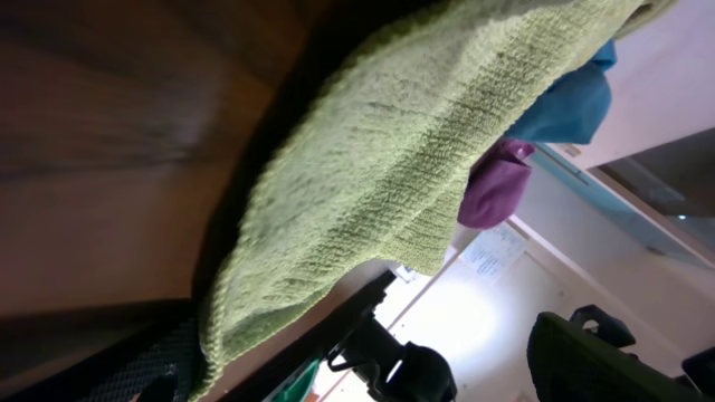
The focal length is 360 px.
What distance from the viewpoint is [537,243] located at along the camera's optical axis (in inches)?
131.79

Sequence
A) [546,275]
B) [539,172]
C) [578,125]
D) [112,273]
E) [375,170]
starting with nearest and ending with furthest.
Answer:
[112,273], [375,170], [578,125], [539,172], [546,275]

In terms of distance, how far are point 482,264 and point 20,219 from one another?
375.2cm

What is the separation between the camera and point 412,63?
0.283 ft

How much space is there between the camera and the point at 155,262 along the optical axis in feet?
0.230

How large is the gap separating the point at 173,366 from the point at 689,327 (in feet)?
12.502

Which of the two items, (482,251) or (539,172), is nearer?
(539,172)

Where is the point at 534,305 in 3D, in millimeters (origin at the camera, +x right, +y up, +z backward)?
(1627, -970, -3372)

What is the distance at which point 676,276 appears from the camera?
276.0cm

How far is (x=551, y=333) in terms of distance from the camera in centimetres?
8.4

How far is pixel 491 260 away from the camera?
3514mm

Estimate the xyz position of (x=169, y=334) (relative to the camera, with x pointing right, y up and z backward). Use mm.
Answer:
(-45, -31, -84)

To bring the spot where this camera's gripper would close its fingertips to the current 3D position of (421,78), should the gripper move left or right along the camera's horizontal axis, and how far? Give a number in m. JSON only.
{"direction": "right", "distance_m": 0.017}

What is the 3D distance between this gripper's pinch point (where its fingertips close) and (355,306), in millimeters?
379

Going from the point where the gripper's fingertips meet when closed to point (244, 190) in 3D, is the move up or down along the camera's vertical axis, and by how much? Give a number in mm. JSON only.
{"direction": "up", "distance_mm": 36}

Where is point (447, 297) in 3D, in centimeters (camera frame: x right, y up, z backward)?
(86.0, -94.9, -358.2)

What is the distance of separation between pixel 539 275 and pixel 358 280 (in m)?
3.466

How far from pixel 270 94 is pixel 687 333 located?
3.830 m

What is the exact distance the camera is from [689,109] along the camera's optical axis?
3.210 ft

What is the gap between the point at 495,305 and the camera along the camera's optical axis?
3466 millimetres

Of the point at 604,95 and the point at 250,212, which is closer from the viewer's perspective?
the point at 250,212

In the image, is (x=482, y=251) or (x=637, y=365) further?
(x=482, y=251)

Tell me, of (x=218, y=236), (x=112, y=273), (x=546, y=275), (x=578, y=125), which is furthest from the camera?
(x=546, y=275)

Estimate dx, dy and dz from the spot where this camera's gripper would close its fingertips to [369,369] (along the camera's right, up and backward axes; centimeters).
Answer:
(1.2, -17.9, -36.4)

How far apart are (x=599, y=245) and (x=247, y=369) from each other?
11.105 feet

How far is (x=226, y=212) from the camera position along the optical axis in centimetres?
7.8

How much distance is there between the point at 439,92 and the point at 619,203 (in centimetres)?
257.9
